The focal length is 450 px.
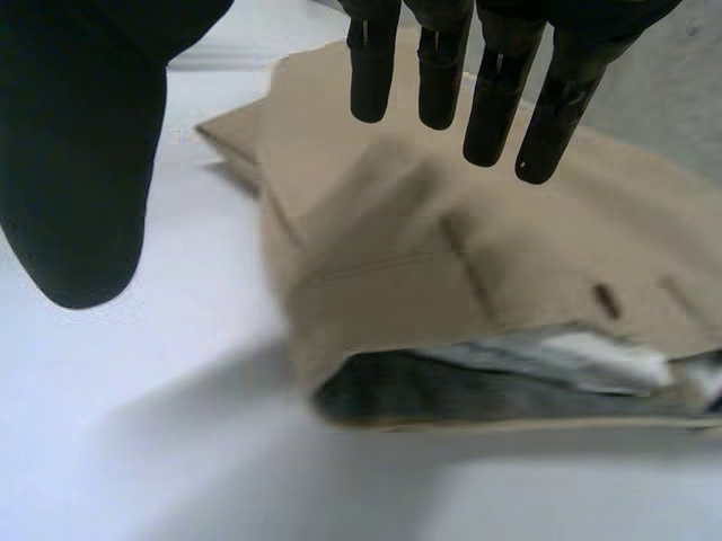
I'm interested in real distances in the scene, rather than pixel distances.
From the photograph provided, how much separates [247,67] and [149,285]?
1.306ft

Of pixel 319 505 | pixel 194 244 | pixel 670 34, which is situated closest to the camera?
pixel 319 505

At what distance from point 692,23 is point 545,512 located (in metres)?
0.603

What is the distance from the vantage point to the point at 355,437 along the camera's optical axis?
271 mm

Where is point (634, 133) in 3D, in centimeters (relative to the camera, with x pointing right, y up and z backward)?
(38.5, 18.5, -61.1)

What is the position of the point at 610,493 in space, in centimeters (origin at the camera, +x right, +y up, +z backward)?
(15.6, -14.0, -27.1)

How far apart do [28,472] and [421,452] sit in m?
0.216

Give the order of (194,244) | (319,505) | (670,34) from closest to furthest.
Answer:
(319,505) → (194,244) → (670,34)

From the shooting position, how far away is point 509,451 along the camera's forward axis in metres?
0.280

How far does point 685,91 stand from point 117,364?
698 millimetres

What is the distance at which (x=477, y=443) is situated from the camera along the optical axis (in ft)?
0.922

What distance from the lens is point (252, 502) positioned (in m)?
0.239

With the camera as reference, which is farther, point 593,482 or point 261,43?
point 261,43

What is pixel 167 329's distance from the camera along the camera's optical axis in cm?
30.1

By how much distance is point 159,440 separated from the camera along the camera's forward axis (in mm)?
254

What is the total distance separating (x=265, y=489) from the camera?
0.244 m

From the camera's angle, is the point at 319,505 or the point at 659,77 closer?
the point at 319,505

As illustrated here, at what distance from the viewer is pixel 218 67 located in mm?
591

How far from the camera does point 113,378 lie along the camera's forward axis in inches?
10.73

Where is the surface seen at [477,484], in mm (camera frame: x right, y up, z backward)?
(72, -130, -263)

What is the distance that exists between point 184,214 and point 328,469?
24.3 centimetres

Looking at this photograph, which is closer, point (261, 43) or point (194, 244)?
point (194, 244)

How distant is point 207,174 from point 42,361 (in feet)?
0.713
